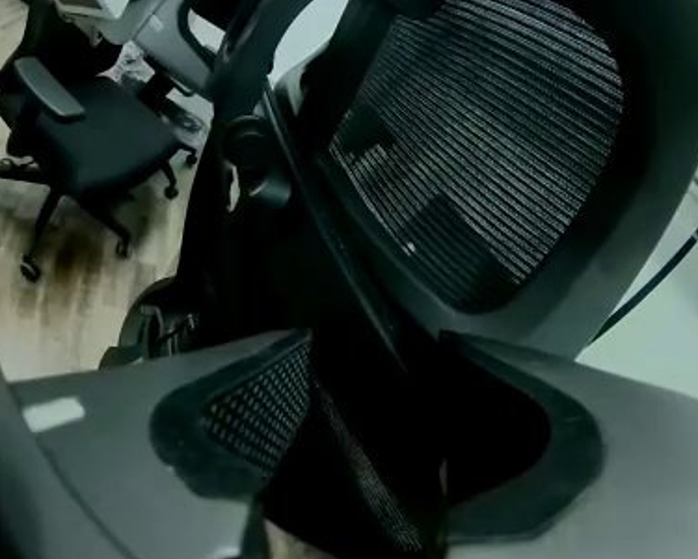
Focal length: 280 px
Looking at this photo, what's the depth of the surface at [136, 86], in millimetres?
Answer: 769 millimetres.
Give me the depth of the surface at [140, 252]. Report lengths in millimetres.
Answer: 1043 millimetres.
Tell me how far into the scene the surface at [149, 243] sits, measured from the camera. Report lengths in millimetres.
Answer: 1093 millimetres.
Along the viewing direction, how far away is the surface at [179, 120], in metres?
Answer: 0.947 metres.
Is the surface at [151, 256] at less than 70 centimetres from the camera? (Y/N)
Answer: N.
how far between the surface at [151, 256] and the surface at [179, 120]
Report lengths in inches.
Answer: 22.5 inches.
